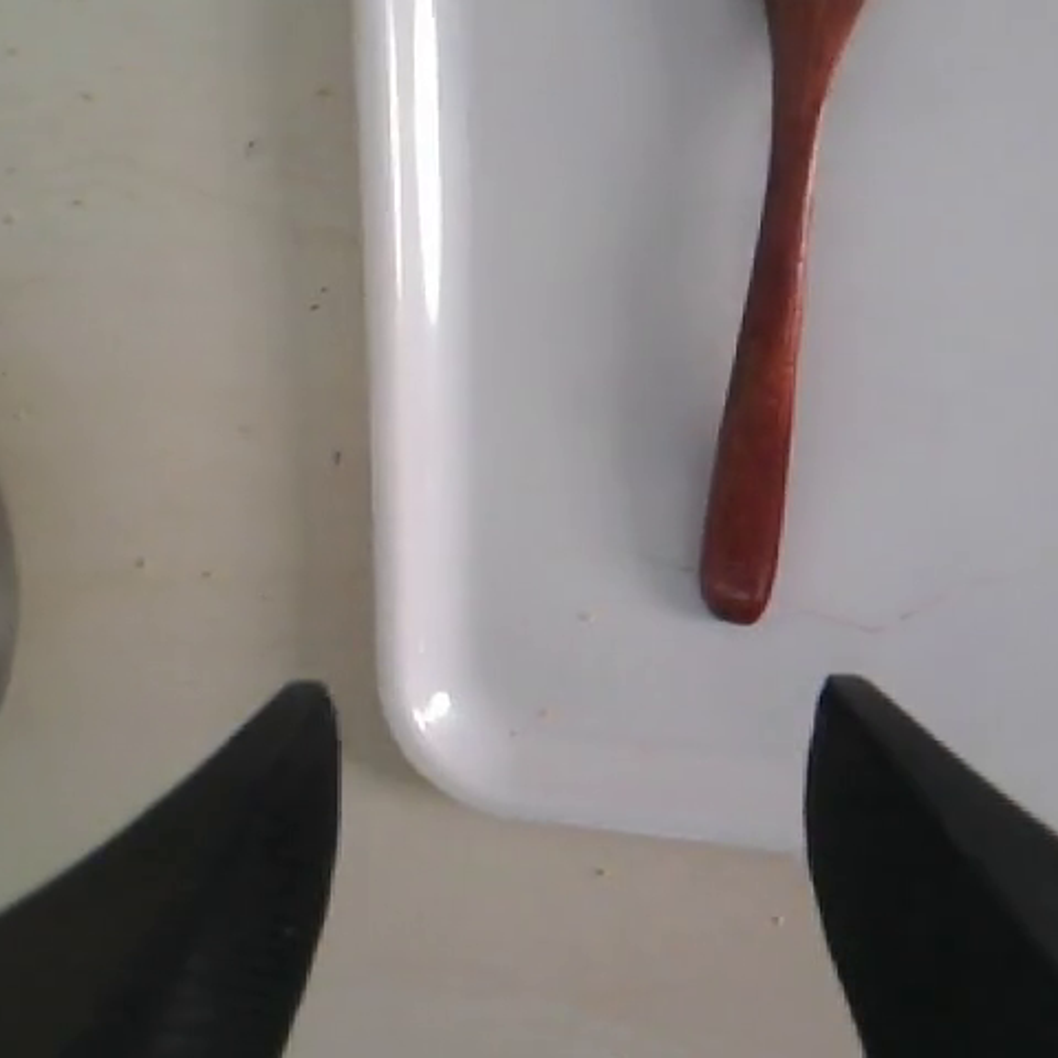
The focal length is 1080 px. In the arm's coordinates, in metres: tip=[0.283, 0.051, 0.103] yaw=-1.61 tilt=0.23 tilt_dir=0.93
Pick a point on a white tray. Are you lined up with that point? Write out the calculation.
White tray: pixel (1050, 318)
Going straight down, the gripper lands at: (665, 518)
Offset right in the picture ≈ 0.070 m
Offset up in the picture ≈ 0.044 m
Picture right, in the arm's axes = (cos(yaw), sin(yaw)) = (cos(-1.61), sin(-1.61)) = (-0.039, -0.999)
Picture up, in the arm's axes = (-sin(yaw), cos(yaw)) = (0.999, -0.039)
Move = offset right * picture right + offset up * picture up = 0.070 * (-0.039, -0.999) + 0.044 * (0.999, -0.039) = (0.041, -0.072) m
Target = tip + move = (0.283, 0.051) + (0.041, -0.072) = (0.324, -0.021) m
Distance to move = sqrt(0.041^2 + (-0.072)^2) = 0.083 m
Lined up (within 0.02 m)? 0.083 >= 0.02, so no
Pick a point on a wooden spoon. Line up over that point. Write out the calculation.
Wooden spoon: pixel (810, 31)
Going straight down, the gripper lands at: (665, 518)
Offset right in the picture ≈ 0.021 m
Offset up in the picture ≈ 0.094 m
Picture right, in the arm's axes = (cos(yaw), sin(yaw)) = (cos(-1.61), sin(-1.61)) = (-0.039, -0.999)
Picture up, in the arm's axes = (-sin(yaw), cos(yaw)) = (0.999, -0.039)
Move = offset right * picture right + offset up * picture up = 0.021 * (-0.039, -0.999) + 0.094 * (0.999, -0.039) = (0.093, -0.025) m
Target = tip + move = (0.283, 0.051) + (0.093, -0.025) = (0.376, 0.026) m
Distance to move = sqrt(0.093^2 + (-0.025)^2) = 0.096 m
Lined up to begin with (within 0.02 m)? 0.096 >= 0.02, so no
